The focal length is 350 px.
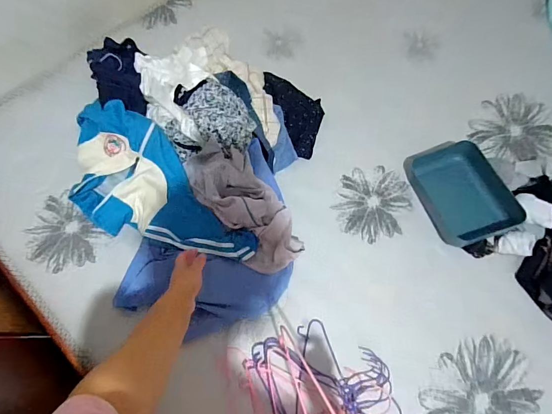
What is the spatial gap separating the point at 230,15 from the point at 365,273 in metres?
0.863

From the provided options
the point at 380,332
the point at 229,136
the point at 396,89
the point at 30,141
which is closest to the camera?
the point at 229,136

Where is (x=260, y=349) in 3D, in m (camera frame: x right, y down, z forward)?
(-0.038, 0.325, 0.797)

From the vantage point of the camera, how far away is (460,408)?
80.7cm

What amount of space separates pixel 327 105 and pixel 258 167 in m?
0.381

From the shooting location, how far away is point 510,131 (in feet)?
3.589

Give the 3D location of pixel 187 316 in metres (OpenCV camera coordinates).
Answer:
(-0.143, 0.175, 0.553)

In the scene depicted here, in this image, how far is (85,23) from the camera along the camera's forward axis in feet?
3.187

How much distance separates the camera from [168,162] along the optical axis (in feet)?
2.720

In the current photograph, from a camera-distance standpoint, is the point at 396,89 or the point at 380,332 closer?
the point at 380,332

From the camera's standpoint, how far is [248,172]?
2.481 ft

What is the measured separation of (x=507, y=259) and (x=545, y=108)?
516 millimetres

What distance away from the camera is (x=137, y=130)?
82.9 centimetres

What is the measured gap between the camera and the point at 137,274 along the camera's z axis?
785 millimetres

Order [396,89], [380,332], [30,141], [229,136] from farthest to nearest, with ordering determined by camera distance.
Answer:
[396,89], [30,141], [380,332], [229,136]

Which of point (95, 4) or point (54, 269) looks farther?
point (95, 4)

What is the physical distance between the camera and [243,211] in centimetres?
75.9

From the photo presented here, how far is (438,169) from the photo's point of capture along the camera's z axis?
3.213 feet

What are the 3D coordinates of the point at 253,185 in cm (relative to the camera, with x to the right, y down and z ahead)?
(-5.0, -4.6, 76.3)

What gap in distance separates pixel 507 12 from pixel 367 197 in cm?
82.3

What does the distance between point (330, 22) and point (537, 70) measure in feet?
2.133

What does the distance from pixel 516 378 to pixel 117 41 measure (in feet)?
4.378
